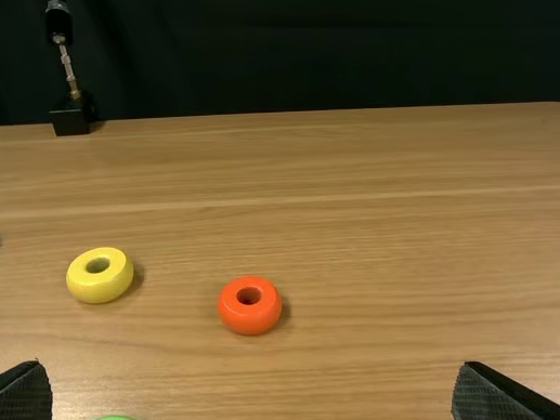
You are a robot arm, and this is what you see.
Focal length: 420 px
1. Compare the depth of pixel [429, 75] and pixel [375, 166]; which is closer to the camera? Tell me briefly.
pixel [375, 166]
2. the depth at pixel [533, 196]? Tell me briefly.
The camera is 426 millimetres from pixel [533, 196].
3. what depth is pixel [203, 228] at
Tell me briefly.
Its depth is about 379 millimetres.
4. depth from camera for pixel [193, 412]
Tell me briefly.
Looks like 232 millimetres.
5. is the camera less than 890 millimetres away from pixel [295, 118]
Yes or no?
yes
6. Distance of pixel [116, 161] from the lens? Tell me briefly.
Somewhere near 489 millimetres.
